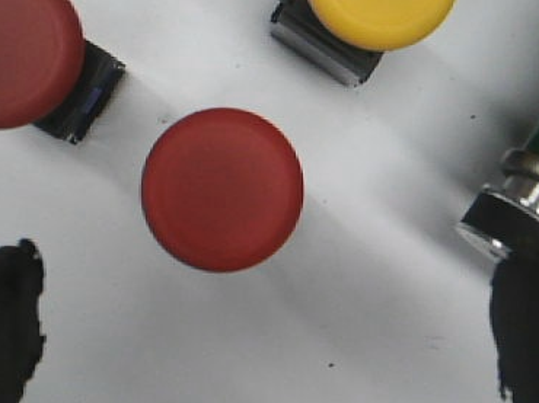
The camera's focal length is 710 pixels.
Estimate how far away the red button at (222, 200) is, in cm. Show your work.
Actual span ≈ 3.8 cm
Edges: (222, 108), (222, 271)
Apparent span = 271 − 108 = 163 px
Depth = focal length × actual span ÷ apparent span = 710 × 3.8 ÷ 163 = 16.6 cm
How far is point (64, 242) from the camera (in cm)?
23.4
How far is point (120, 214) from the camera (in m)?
0.237
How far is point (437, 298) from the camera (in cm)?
24.6
